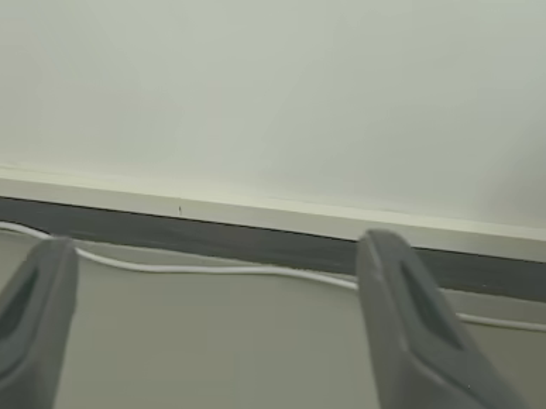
<question>The spot at pixel (89, 14) from the spot at pixel (295, 370), distance? Use meters.</question>
<answer>0.340</answer>
<question>Say how far the spot at pixel (2, 388) is from the spot at pixel (198, 265). Use meters.</question>
<answer>0.606</answer>
<question>From the camera's point of view, is the spot at pixel (4, 119) more than 0.3 m away?</question>
<answer>yep</answer>
<question>Let me know the depth of the spot at pixel (2, 388). Use meters.</question>
<answer>0.078</answer>
<question>For the spot at pixel (151, 255) and the spot at pixel (295, 370), which is farther from the camera?</question>
<answer>spot at pixel (151, 255)</answer>
